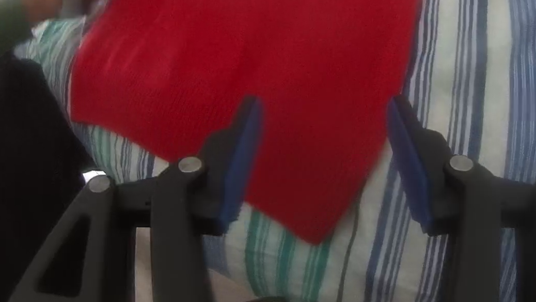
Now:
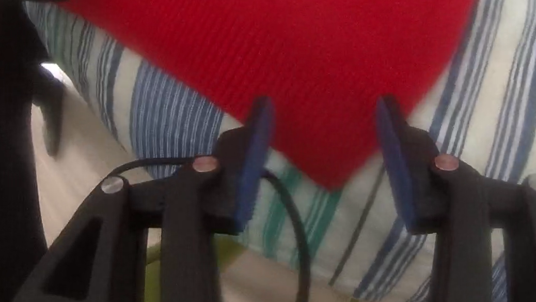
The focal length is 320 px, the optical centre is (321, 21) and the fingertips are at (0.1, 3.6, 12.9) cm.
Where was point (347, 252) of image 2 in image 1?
[339, 295]
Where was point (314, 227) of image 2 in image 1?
[313, 277]
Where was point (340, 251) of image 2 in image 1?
[335, 295]
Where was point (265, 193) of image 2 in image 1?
[269, 254]
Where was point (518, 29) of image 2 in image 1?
[448, 95]
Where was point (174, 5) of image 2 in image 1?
[183, 121]
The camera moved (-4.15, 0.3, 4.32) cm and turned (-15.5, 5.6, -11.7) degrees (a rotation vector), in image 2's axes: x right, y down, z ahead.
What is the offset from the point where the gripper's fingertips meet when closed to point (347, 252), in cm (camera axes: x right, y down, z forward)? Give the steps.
In image 1: (339, 295)
Lens distortion: too large to triangulate
Depth by eye ~ 11.5 cm
Right of the camera ~ 1.2 cm
Down from the camera ~ 10.3 cm
Offset = (right, down, depth) - fingertips = (1.2, 10.3, 11.5) - (0.1, 3.6, 12.9) = (1.1, 6.7, -1.4) cm
Is that point where the fingertips would close? no
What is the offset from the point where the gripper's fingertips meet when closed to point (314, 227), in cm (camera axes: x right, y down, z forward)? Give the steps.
In image 1: (313, 277)
Lens distortion: too large to triangulate
Depth by eye ~ 12.0 cm
Right of the camera ~ -0.3 cm
Down from the camera ~ 9.1 cm
Offset = (right, down, depth) - fingertips = (-0.3, 9.1, 12.0) - (0.1, 3.6, 12.9) = (-0.4, 5.5, -0.9) cm
Is that point where the fingertips would close? no
